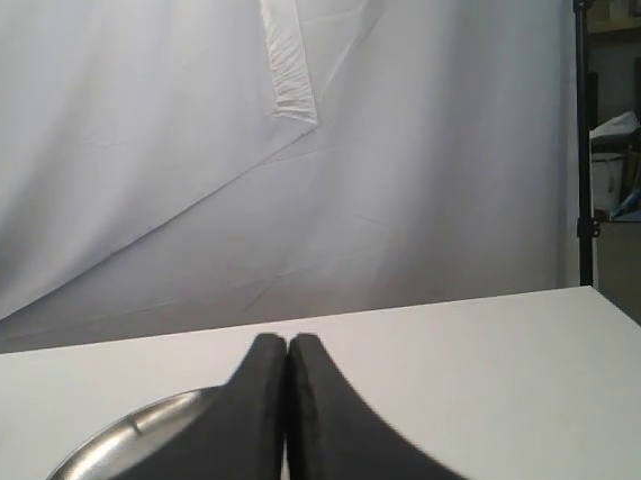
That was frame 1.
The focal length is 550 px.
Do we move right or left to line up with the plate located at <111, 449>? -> left
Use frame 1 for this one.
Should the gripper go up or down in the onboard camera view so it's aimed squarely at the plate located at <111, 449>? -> down
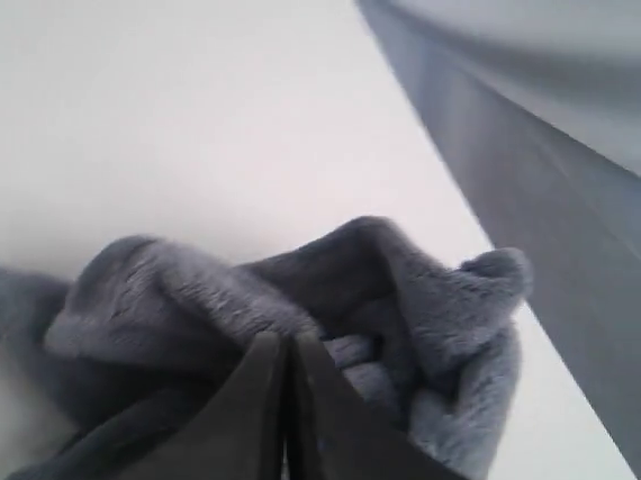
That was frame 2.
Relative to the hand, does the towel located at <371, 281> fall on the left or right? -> right
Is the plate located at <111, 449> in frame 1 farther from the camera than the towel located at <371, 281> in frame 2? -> yep
